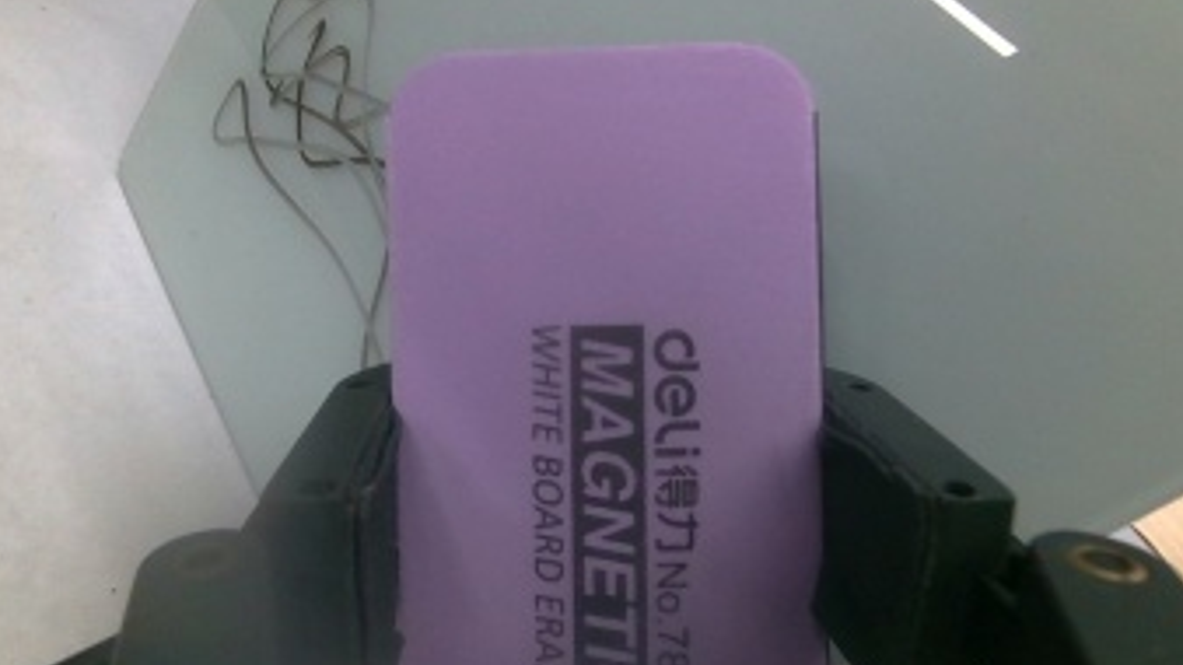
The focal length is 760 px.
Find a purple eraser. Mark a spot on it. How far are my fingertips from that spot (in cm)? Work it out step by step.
Where the fingertips would meet: pixel (590, 418), depth ≈ 11.2 cm
Purple eraser: pixel (607, 285), depth ≈ 8.4 cm
Forward = object depth - fingertip depth = 8.4 - 11.2 = -2.8 cm
Right of the fingertips ≈ 0.0 cm
Down from the fingertips ≈ -1.6 cm
Straight-line distance = √(forward² + right² + down²) = √((-2.8)² + 0.0² + (-1.6)²) = 3.2 cm
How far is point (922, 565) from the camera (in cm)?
6.8
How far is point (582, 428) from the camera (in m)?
0.085
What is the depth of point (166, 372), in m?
0.199
